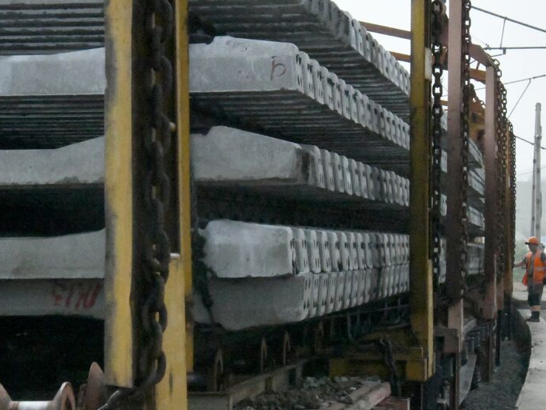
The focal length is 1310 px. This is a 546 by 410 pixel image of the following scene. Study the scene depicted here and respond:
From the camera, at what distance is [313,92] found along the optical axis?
5036 mm

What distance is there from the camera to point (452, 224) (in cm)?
995

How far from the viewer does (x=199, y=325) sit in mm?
5131

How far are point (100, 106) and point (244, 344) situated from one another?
1.60 metres

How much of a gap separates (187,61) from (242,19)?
2.20ft

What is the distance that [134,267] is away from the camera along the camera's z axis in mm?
2929

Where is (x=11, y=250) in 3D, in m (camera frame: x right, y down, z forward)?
(-0.92, 0.16, 4.55)

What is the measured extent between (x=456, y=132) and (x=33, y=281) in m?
6.14

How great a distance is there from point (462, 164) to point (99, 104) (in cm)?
580

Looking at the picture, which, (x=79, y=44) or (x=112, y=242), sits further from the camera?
(x=79, y=44)

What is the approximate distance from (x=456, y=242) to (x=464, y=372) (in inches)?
155

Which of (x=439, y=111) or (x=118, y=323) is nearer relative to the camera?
(x=118, y=323)

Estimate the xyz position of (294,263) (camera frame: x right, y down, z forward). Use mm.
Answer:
(80, 218, 4867)

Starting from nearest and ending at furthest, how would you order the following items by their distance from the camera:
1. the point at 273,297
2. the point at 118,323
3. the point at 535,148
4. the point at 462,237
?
the point at 118,323 < the point at 273,297 < the point at 462,237 < the point at 535,148

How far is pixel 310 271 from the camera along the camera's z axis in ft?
16.9

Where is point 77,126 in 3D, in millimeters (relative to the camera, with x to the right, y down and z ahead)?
(-799, -321, 5341)

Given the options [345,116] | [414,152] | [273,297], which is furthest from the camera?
[414,152]

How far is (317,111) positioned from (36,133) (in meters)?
1.20

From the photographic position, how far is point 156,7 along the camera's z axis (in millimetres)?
3038

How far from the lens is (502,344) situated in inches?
1029

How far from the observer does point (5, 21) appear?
4.82 meters

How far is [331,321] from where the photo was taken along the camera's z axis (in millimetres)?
7550

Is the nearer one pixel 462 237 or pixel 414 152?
pixel 414 152
